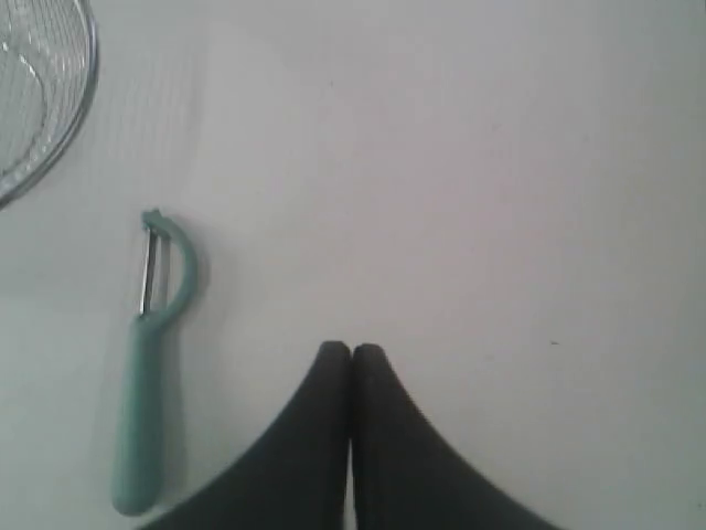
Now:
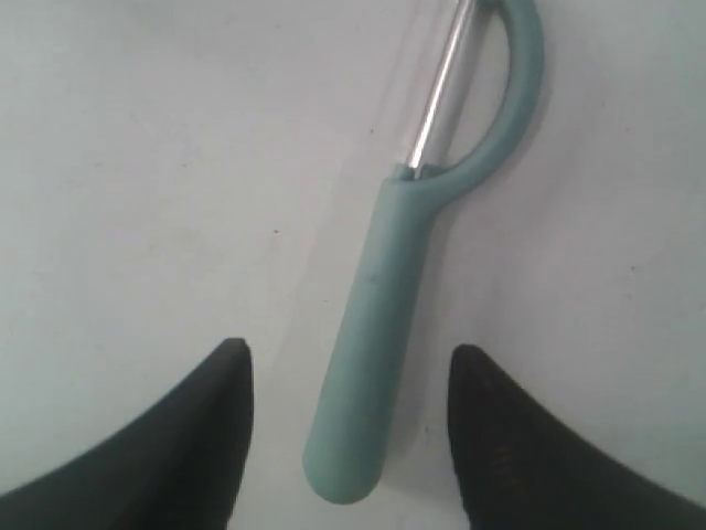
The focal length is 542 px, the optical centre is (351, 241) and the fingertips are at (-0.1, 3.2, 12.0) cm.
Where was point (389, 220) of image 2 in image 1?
[135, 341]
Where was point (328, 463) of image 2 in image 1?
[123, 487]
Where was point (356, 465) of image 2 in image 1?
[139, 483]
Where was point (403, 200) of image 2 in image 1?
[140, 329]
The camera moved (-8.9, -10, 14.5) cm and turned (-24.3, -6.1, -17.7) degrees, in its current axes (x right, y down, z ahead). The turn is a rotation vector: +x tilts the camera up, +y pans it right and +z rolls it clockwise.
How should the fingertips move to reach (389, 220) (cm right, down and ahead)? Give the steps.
Match in image 1: (135, 341)
Lens distortion: small
Corrected for the turn = (135, 341) rotated by (24.3, 6.1, 17.7) degrees = (209, 49)
Disparity in x = 209 - 389 = -180 px
Pixels from centre = 209 - 351 = -142 px
Depth = (focal length · move right - pixels from centre · move ahead) / disparity = (542 · (-8.9) - (-142) · 14.5) / (-180) = (-4823.8 - (-2059)) / (-180) = -2764.8 / (-180) = 15.4 cm
Right of the camera = (x - centre x) · depth / focal length = (389 - 351) · 15.4 / 542 = 1.1 cm
Down from the camera = (y - centre y) · depth / focal length = (220 - 241) · 15.4 / 542 = -0.6 cm
Offset = (right, down, depth) - fingertips = (1.1, -0.6, 15.4) - (-0.1, 3.2, 12.0) = (1.2, -3.8, 3.4) cm
Would closing now pinch that exact spot? no
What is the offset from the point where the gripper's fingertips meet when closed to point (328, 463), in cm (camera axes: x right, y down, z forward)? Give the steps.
Match in image 1: (123, 487)
Lens distortion: small
Corrected for the turn = (123, 487) rotated by (24.3, 6.1, 17.7) degrees = (177, 179)
Disparity in y = 179 - 463 = -284 px
Pixels from centre = 179 - 241 = -62 px
Depth = (focal length · move down - pixels from centre · move ahead) / disparity = (542 · (-10) - (-62) · 14.5) / (-284) = (-5420 - (-899)) / (-284) = -4521 / (-284) = 15.9 cm
Right of the camera = (x - centre x) · depth / focal length = (328 - 351) · 15.9 / 542 = -0.7 cm
Down from the camera = (y - centre y) · depth / focal length = (463 - 241) · 15.9 / 542 = 6.5 cm
Offset = (right, down, depth) - fingertips = (-0.7, 6.5, 15.9) - (-0.1, 3.2, 12.0) = (-0.6, 3.3, 3.9) cm
Would closing now pinch that exact spot? no
